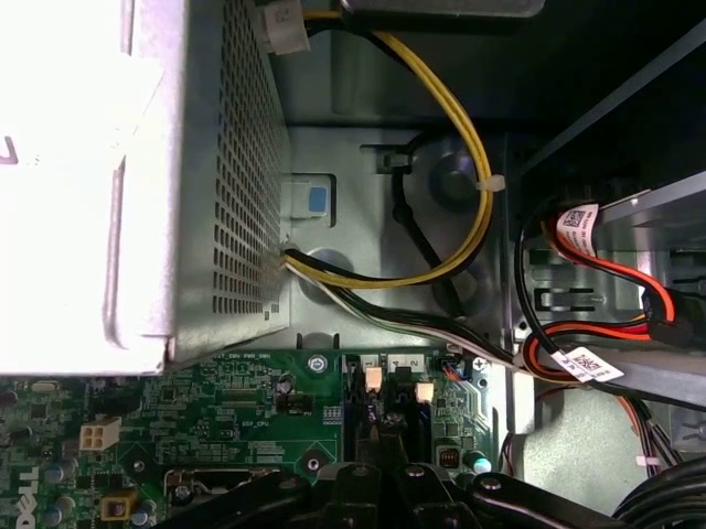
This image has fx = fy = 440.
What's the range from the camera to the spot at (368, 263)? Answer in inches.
8.3

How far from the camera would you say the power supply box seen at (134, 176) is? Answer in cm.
5.7

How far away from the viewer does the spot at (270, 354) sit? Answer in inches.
7.7

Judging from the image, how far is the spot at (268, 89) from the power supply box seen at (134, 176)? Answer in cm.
9.3

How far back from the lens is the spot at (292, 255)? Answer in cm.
18.5

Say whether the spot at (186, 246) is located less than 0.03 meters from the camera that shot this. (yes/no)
no

